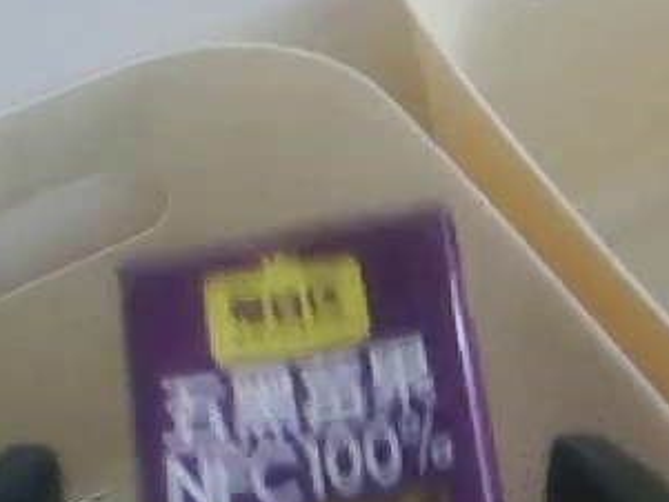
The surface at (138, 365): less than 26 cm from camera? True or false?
True
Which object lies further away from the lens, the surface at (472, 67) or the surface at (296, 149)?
The surface at (472, 67)
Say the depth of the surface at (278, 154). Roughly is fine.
About 27 cm
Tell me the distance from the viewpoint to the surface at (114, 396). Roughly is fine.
About 34 cm
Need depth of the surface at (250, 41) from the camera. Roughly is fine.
About 30 cm
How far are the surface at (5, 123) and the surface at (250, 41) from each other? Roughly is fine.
About 7 cm
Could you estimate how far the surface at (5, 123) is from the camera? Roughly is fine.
About 27 cm
